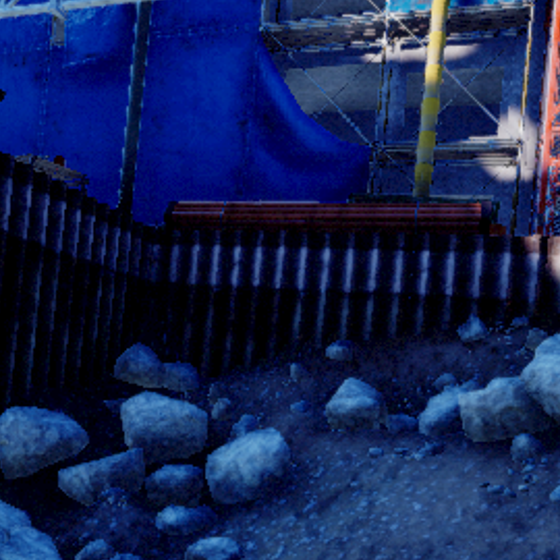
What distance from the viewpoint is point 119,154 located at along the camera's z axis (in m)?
23.2

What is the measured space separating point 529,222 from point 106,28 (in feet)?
50.1

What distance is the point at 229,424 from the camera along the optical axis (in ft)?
38.8

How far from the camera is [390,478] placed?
856 cm

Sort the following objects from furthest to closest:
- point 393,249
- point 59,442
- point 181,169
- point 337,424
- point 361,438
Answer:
point 181,169 > point 393,249 > point 337,424 > point 361,438 > point 59,442

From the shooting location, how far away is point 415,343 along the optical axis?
13370mm

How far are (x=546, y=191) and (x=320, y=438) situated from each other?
1290cm

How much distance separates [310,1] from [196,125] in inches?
335

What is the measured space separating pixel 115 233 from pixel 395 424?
6.97 metres

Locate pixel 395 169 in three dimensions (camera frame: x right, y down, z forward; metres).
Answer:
(3.62, -3.44, 22.49)

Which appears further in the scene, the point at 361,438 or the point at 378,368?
the point at 378,368

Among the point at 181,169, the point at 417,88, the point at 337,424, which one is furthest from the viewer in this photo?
the point at 417,88

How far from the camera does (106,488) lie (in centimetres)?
910

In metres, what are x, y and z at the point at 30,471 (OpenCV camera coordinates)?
(-3.81, 2.93, 9.52)

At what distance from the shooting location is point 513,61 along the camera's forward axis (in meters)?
21.9

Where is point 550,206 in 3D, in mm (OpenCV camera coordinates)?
(6753, -1726, 17801)

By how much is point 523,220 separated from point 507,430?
13.6m

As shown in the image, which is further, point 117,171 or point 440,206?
point 117,171

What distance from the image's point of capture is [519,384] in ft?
28.6

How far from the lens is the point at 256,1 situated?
2265 cm

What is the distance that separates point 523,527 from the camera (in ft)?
21.7

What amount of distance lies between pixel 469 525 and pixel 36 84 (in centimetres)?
2297

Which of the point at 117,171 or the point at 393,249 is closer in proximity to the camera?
the point at 393,249
